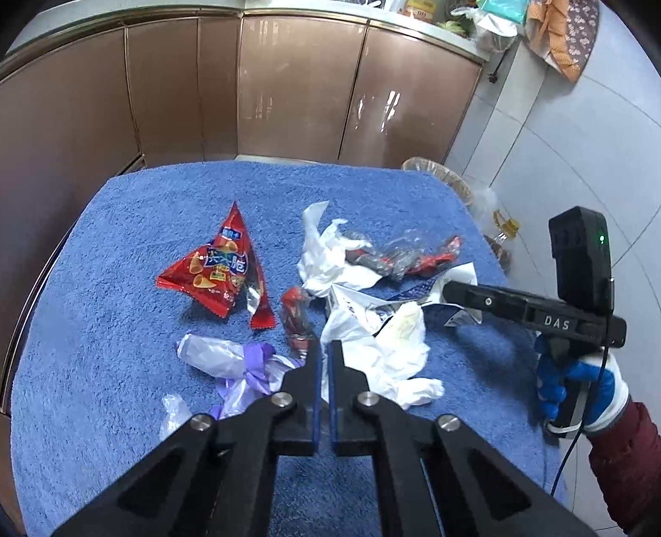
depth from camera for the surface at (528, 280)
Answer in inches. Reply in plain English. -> The photo places the surface at (528, 280) at a depth of 24.7 inches.
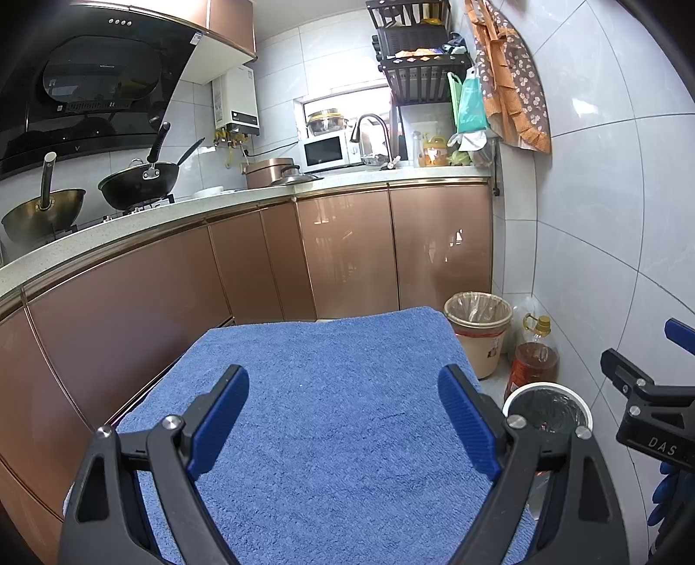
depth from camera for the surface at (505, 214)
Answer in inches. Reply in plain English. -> The photo places the surface at (505, 214) at a depth of 32.9 inches.
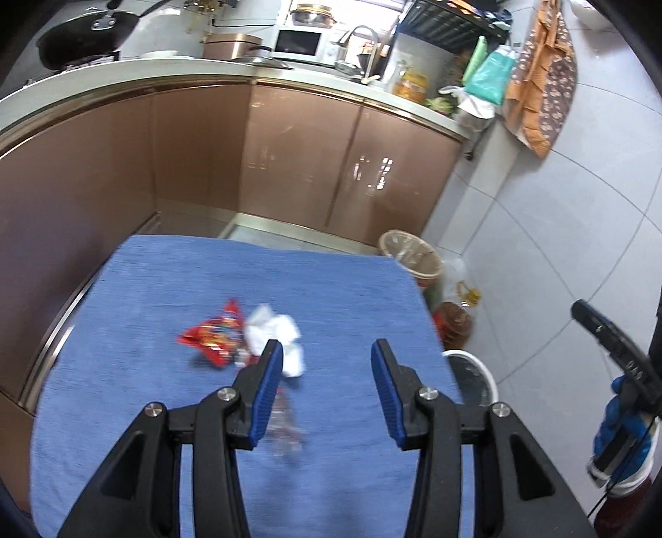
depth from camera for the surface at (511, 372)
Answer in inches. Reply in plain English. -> The photo places the surface at (511, 372) at a depth of 22.3 inches.
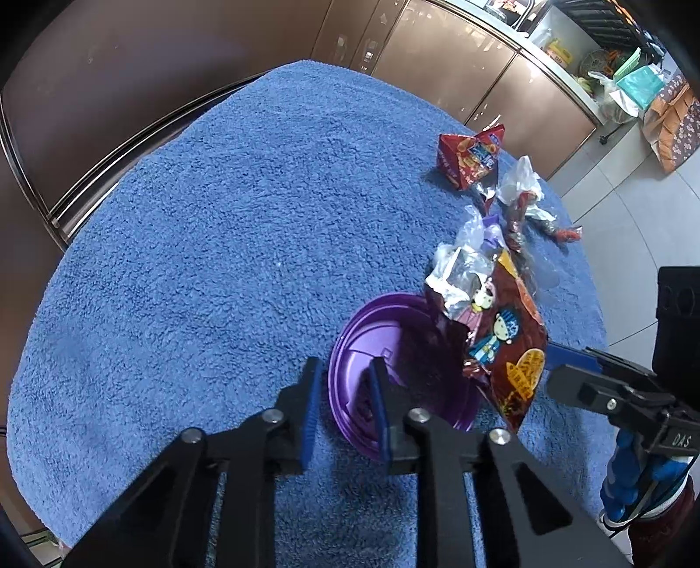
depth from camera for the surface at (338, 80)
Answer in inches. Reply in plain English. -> The photo places the surface at (338, 80) at a depth of 11.6 inches.
